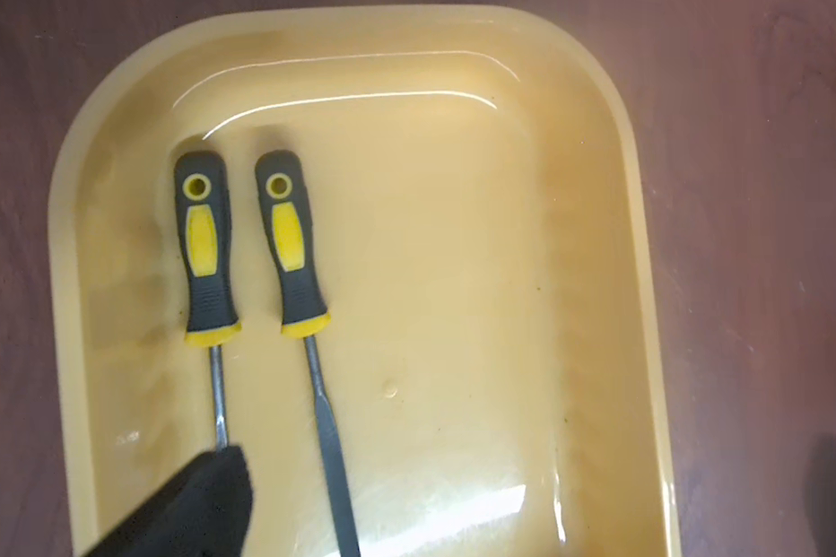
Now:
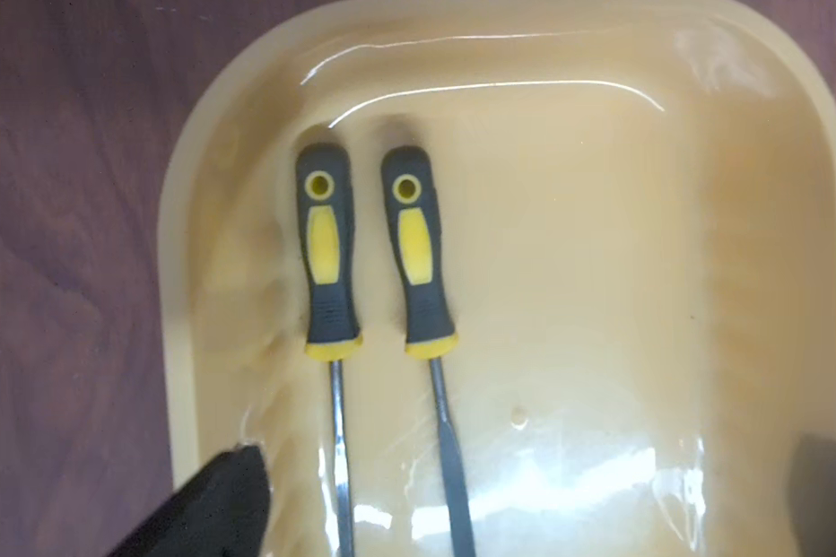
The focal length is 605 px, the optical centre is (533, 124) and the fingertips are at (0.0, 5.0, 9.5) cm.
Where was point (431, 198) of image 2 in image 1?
[302, 193]
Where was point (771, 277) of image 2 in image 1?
[595, 249]
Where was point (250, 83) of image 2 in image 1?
[127, 94]
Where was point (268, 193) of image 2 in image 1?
[148, 197]
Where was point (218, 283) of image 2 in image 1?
[100, 283]
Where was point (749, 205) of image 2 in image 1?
[576, 189]
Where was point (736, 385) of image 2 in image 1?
[577, 342]
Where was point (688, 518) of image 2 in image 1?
[544, 464]
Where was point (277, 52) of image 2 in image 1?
[153, 63]
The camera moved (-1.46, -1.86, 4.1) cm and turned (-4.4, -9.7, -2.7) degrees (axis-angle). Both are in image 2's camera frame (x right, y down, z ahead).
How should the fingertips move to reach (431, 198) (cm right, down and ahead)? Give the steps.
Same point in image 1: (302, 193)
Lens distortion: small
Corrected for the turn = (302, 193) rotated by (4.4, 9.7, 2.7) degrees = (412, 136)
Parallax in y = 136 − 198 = -62 px
Pixels from centre = 136 − 124 = 12 px
Depth = (focal length × move down − pixels from centre × move ahead) ÷ parallax = (605 × (-1.86) − 12 × 4.1) ÷ (-62) = (-1125.3 − 49.2) ÷ (-62) = -1174.5 ÷ (-62) = 18.9 cm
Right of the camera = (x − centre x) × depth ÷ focal length = (431 − 533) × 18.9 ÷ 605 = -3.2 cm
Down from the camera = (y − centre y) × depth ÷ focal length = (198 − 124) × 18.9 ÷ 605 = 2.3 cm
Offset = (right, down, depth) − fingertips = (-3.2, 2.3, 18.9) − (0.0, 5.0, 9.5) = (-3.2, -2.7, 9.4) cm
Between the fingers? no
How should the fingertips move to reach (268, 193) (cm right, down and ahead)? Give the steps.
Same point in image 1: (148, 197)
Lens distortion: small
Corrected for the turn = (148, 197) rotated by (4.4, 9.7, 2.7) degrees = (279, 132)
Parallax in y = 132 − 193 = -61 px
Pixels from centre = 132 − 124 = 8 px
Depth = (focal length × move down − pixels from centre × move ahead) ÷ parallax = (605 × (-1.86) − 8 × 4.1) ÷ (-61) = (-1125.3 − 32.8) ÷ (-61) = -1158.1 ÷ (-61) = 19.0 cm
Right of the camera ≈ -8.3 cm
Down from the camera ≈ 2.0 cm
Offset = (right, down, depth) − fingertips = (-8.3, 2.0, 19.0) − (0.0, 5.0, 9.5) = (-8.3, -3.0, 9.5) cm
Between the fingers? no
